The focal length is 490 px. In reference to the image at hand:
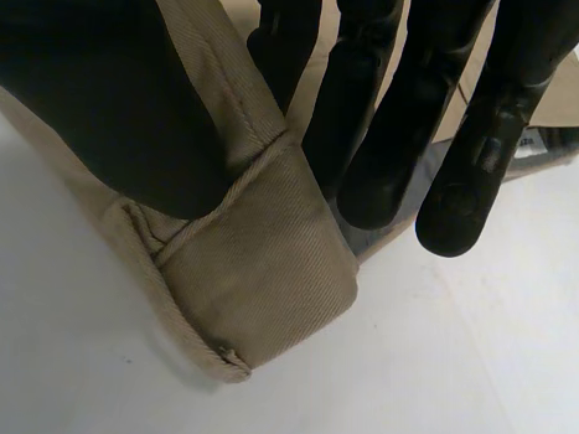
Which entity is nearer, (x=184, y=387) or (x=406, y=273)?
(x=184, y=387)

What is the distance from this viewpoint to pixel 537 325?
248 millimetres

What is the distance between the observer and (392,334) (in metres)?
0.190

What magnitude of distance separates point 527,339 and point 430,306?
70mm

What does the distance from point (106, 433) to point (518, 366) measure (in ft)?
0.620

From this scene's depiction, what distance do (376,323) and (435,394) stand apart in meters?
0.040

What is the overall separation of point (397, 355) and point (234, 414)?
0.238ft

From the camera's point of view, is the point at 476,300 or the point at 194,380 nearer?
the point at 194,380

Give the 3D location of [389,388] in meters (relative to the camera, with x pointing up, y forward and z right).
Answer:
(-0.065, 0.180, 0.038)

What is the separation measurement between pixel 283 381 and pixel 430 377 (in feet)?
0.231

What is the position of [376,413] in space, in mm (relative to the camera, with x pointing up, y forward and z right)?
(-71, 173, 31)

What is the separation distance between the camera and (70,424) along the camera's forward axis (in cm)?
12.3

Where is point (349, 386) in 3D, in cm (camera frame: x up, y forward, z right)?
(-6.0, 17.0, 2.1)

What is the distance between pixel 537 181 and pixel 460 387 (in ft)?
0.506

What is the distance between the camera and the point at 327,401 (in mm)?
163

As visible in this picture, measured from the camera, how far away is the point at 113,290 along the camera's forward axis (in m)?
0.141

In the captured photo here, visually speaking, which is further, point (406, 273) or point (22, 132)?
point (406, 273)

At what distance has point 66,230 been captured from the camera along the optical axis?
0.138 m

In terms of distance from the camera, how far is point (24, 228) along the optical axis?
5.25 inches

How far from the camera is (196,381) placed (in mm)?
143

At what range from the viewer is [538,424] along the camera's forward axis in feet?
0.727
